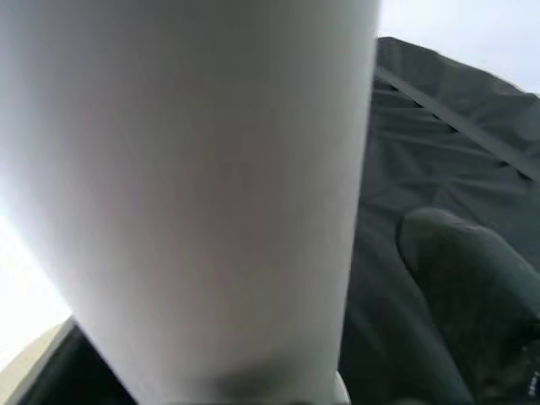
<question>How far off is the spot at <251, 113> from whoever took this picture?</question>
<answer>Approximately 1.6 in</answer>
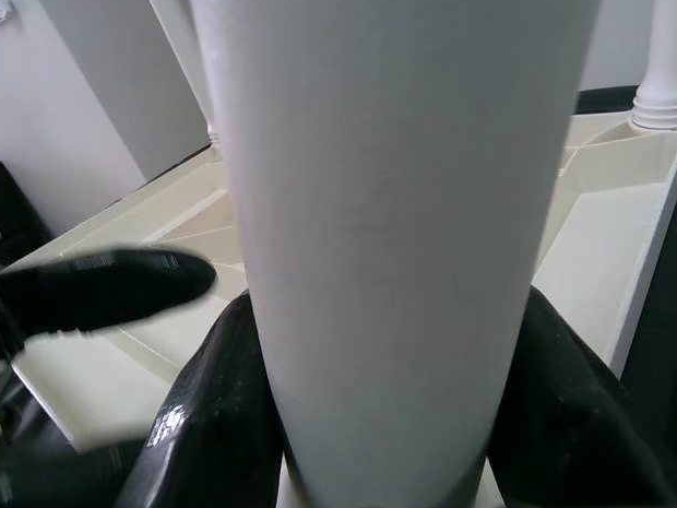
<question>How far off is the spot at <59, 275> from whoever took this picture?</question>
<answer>Approximately 6.0 in</answer>
